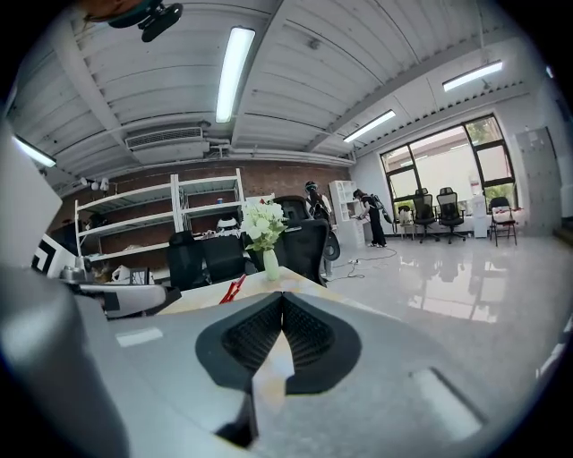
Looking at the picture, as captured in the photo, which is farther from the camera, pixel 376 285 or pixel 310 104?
pixel 310 104

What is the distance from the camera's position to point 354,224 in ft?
9.94

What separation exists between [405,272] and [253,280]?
84.34 inches

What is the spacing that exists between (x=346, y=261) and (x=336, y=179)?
259.0 centimetres

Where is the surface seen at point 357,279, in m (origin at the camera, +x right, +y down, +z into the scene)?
(1.059, 0.774, 1.730)

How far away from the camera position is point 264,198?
88.28 inches

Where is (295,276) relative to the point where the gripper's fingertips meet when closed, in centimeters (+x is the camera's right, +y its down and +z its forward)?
(5.1, 15.2, 41.3)

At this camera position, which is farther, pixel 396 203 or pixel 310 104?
pixel 396 203

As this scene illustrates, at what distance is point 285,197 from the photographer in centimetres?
74.4

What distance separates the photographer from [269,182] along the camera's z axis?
115.66 inches

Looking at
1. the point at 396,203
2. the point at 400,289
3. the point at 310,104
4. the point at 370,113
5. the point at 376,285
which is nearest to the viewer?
the point at 400,289

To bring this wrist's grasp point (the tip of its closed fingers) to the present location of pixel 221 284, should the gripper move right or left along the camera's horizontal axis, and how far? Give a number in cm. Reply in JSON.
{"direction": "left", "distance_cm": 27.7}

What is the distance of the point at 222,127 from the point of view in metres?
1.97

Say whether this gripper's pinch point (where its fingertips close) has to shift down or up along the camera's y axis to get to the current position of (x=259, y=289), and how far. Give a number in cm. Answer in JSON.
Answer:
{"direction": "down", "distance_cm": 17.8}

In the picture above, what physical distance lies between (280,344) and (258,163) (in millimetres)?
3176

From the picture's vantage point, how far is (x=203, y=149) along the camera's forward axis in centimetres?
202.6

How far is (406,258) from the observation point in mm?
1870

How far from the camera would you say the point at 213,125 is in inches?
73.27

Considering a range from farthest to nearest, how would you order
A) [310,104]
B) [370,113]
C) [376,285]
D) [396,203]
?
1. [396,203]
2. [370,113]
3. [310,104]
4. [376,285]

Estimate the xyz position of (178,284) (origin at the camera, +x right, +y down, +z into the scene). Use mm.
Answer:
(-1205, 667, 1245)

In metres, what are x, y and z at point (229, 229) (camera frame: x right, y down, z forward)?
(-0.818, 0.054, 1.949)

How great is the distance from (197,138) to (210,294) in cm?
237.2

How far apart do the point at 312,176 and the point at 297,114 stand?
5.594 ft

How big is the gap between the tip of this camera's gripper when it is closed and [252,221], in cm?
37.0

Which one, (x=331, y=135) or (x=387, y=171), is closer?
(x=331, y=135)

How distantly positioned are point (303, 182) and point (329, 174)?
3.412 ft

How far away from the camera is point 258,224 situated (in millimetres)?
416
